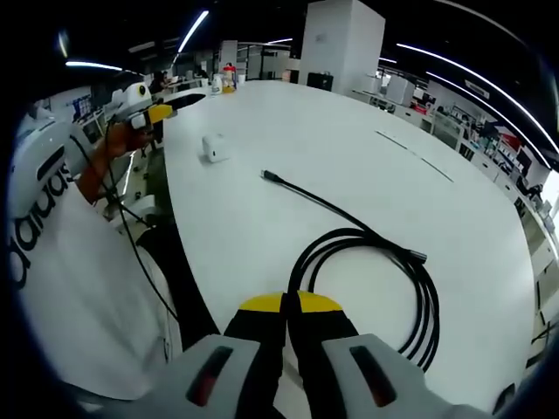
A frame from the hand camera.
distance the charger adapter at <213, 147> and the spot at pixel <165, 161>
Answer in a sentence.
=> I get 116 mm.
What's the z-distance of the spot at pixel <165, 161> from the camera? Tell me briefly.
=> Around 278 mm.
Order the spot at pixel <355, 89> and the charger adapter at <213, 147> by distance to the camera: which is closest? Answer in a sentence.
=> The charger adapter at <213, 147> is in front.
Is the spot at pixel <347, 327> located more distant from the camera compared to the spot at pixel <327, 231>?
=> no
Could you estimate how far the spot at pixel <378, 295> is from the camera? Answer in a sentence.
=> The depth is 143 mm.
